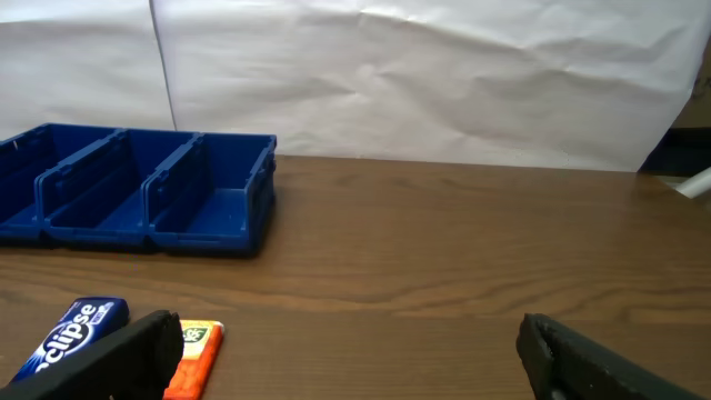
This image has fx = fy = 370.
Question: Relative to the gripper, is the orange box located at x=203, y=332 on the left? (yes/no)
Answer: yes

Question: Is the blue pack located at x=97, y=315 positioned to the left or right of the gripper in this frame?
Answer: Left for the blue pack located at x=97, y=315.

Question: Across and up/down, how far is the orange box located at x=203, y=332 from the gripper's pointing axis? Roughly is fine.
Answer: It's 12 cm left and 14 cm down in the gripper's frame.

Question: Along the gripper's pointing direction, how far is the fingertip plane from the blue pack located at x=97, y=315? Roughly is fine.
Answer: Around 12 cm forward.

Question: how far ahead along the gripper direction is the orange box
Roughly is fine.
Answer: 12 cm in the pointing direction.

